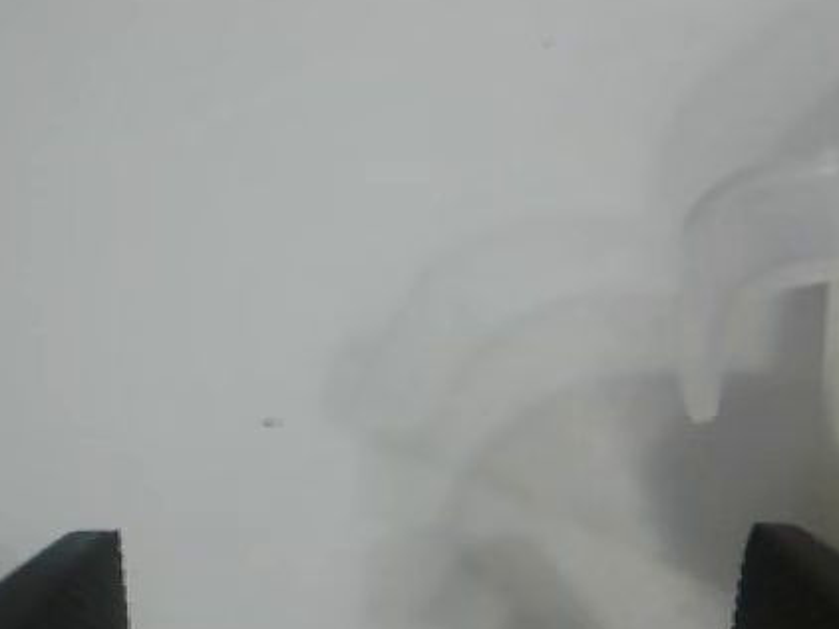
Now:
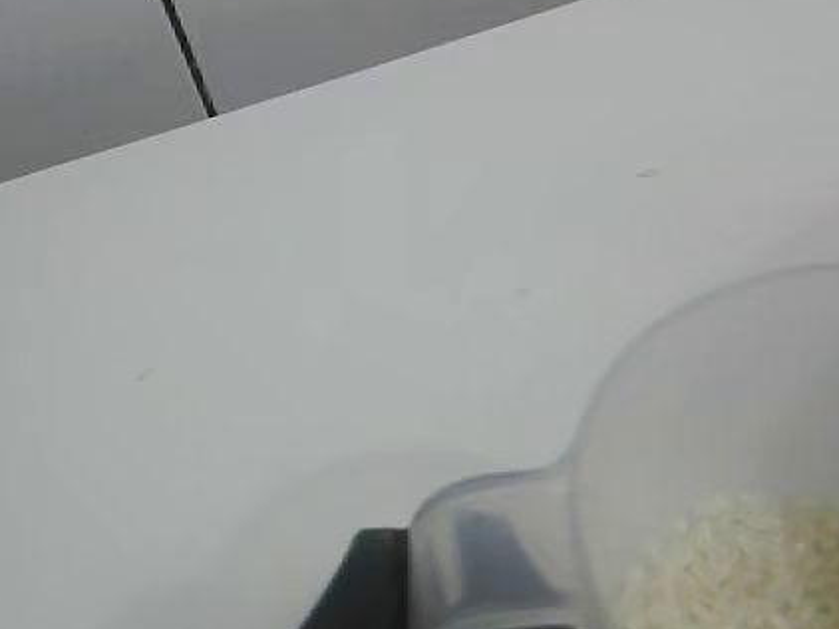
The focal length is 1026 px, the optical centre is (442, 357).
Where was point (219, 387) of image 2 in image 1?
[244, 120]
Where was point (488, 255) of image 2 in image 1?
[500, 10]
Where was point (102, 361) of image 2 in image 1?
[134, 97]
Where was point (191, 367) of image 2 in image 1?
[218, 103]
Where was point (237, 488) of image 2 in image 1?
[261, 203]
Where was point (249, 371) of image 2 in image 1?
[272, 107]
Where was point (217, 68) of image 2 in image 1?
out of view
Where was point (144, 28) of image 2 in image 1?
out of view
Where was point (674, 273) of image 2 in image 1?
[675, 27]
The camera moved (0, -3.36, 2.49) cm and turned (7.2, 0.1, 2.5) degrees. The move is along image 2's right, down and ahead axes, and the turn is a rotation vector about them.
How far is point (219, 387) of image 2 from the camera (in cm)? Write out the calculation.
Same point in image 1: (244, 120)
Lens distortion: small
Corrected for the turn = (244, 120) rotated by (-7.2, -0.1, -2.5) degrees = (239, 261)
Shift in y = 261 - 387 = -126 px
Pixels from centre = 261 - 357 = -96 px
Depth = (focal length * move down - pixels from centre * move ahead) / shift = (1026 * (-3.36) - (-96) * 2.49) / (-126) = (-3447.36 - (-239.04)) / (-126) = -3208.32 / (-126) = 25.5 cm
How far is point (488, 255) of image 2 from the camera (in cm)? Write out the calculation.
Same point in image 1: (500, 10)
Lens distortion: small
Corrected for the turn = (500, 10) rotated by (-7.2, -0.1, -2.5) degrees = (484, 146)
Shift in y = 146 - 255 = -109 px
Pixels from centre = 146 - 357 = -211 px
Depth = (focal length * move down - pixels from centre * move ahead) / shift = (1026 * (-3.36) - (-211) * 2.49) / (-109) = (-3447.36 - (-525.39)) / (-109) = -2921.97 / (-109) = 26.8 cm
